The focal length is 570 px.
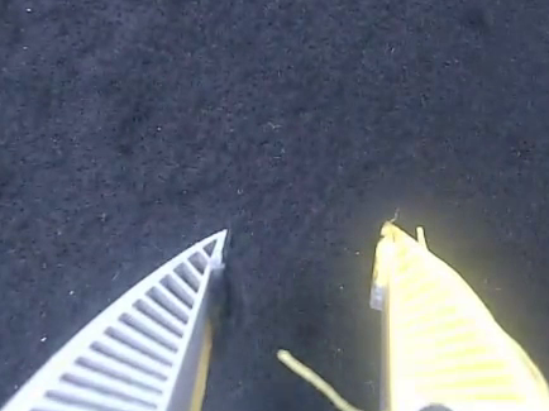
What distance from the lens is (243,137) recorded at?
0.187 metres

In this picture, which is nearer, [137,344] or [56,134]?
[137,344]

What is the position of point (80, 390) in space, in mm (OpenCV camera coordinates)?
(-27, 26, 85)

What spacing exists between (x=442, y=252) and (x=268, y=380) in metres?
0.068

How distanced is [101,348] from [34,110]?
0.361ft

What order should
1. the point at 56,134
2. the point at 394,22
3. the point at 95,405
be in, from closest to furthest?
the point at 95,405 < the point at 56,134 < the point at 394,22

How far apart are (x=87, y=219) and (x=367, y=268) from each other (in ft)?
0.276

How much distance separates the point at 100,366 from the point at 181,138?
0.105 m

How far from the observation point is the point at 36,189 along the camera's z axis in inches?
6.70

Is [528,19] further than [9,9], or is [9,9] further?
[528,19]

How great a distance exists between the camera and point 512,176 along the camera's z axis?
0.655 ft

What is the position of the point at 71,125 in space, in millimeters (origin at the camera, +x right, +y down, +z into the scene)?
(-62, -25, 179)

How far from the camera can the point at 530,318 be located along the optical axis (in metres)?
0.181

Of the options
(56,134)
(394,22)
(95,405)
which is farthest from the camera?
(394,22)

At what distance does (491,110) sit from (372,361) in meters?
0.103

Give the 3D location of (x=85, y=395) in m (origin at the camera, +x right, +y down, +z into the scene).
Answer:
(-0.026, 0.026, 0.084)

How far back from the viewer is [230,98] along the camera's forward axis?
0.630ft

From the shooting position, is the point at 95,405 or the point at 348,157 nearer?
the point at 95,405

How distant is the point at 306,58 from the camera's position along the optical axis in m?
0.203

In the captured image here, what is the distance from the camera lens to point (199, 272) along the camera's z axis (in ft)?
0.379

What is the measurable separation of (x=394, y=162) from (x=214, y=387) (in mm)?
92

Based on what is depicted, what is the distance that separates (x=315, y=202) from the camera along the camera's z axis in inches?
7.21

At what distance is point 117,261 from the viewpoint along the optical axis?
0.166 meters
